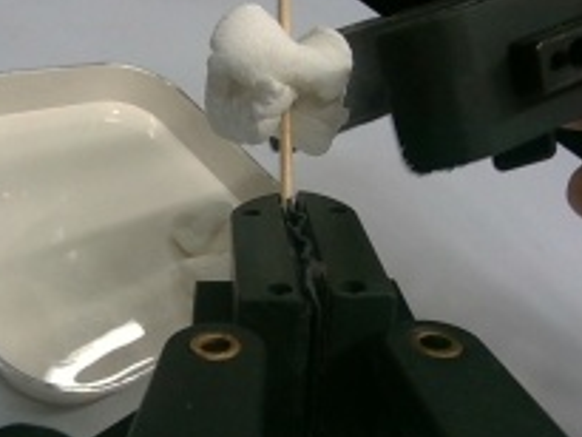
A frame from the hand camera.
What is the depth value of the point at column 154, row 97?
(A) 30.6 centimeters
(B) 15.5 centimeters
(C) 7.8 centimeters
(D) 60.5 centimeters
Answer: A
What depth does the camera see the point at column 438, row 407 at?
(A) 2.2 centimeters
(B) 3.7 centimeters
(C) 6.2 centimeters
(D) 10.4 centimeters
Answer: C
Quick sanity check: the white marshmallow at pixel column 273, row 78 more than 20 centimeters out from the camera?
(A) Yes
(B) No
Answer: B
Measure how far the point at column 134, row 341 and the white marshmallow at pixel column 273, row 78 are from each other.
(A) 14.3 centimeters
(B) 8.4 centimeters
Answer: A
